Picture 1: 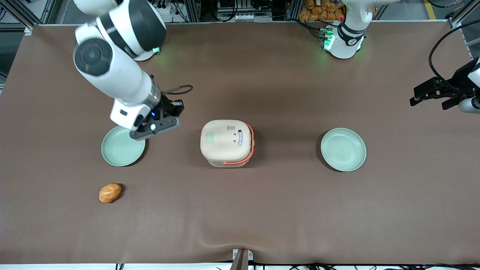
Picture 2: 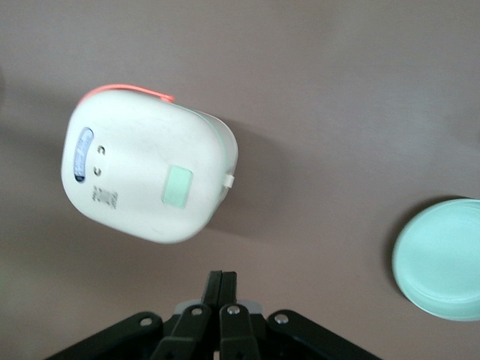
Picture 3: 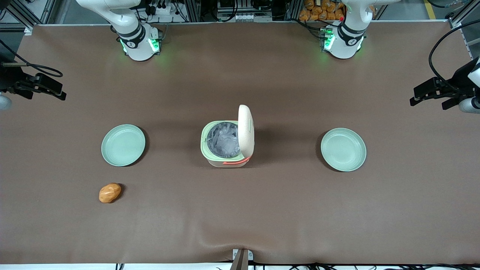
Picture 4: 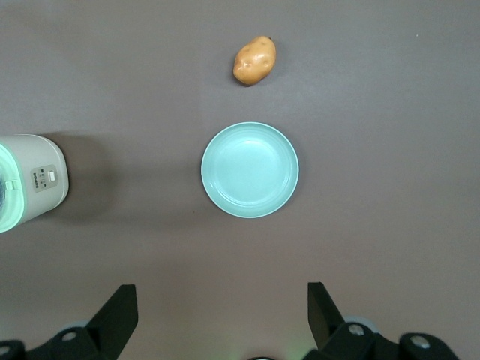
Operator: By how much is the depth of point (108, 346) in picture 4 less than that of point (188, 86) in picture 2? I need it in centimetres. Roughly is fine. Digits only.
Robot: 37
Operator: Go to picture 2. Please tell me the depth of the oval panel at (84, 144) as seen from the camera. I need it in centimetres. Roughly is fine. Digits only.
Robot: 32
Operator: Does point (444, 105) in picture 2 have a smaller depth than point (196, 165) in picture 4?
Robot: Yes
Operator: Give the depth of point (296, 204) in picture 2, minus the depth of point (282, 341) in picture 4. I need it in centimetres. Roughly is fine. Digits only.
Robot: -20
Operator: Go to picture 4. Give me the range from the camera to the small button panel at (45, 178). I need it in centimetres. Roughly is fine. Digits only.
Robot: 53
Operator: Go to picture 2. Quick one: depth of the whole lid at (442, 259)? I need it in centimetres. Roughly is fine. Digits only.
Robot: 46
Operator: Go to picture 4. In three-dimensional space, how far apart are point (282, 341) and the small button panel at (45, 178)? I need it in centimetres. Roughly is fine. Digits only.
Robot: 62
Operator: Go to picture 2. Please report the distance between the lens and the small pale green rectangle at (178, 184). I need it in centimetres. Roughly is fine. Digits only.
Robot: 31
